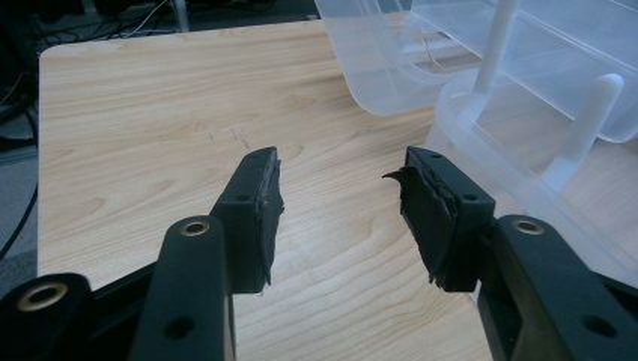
Question: How far away does the spot at (x=121, y=236) sit from the point where this was shot? Use m. Round it.
Answer: 0.23 m

Question: Estimate how far from the lens the spot at (x=170, y=45) is. Use m. Round it.
Answer: 0.39 m

Question: dist the spot at (x=399, y=247) to the spot at (x=215, y=235)? Use m. Round it.
Answer: 0.20 m

